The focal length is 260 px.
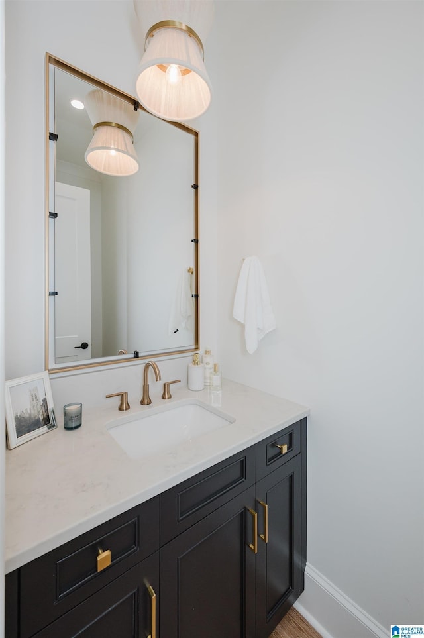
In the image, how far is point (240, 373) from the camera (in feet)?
4.93

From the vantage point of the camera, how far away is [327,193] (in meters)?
1.07

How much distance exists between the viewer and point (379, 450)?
0.96 meters

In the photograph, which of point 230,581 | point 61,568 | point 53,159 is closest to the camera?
point 61,568

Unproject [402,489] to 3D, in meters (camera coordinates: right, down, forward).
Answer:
(0.66, 0.59, 0.90)

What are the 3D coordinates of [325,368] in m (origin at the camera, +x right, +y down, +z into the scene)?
(0.48, 0.21, 1.11)

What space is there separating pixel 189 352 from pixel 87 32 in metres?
1.51

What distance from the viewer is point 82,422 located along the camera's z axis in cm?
101

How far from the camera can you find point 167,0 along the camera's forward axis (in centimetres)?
90

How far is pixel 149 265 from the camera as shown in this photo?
4.42 feet

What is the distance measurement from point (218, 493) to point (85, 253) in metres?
1.05

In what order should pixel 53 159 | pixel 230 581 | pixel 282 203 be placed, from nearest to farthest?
pixel 230 581, pixel 53 159, pixel 282 203

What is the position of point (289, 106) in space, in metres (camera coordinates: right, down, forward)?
(0.36, -0.97, 1.21)

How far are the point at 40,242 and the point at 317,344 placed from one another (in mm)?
1197

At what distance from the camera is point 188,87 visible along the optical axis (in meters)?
1.01

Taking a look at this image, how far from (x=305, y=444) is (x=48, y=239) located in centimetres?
138

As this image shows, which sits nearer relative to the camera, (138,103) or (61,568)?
(61,568)

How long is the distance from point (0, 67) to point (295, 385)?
1.29m

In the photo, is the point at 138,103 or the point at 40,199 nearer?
the point at 40,199

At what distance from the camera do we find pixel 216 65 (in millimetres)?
1608

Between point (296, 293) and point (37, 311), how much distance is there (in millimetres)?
1087

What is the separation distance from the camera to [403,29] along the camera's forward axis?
853 mm

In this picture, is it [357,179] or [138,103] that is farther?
[138,103]
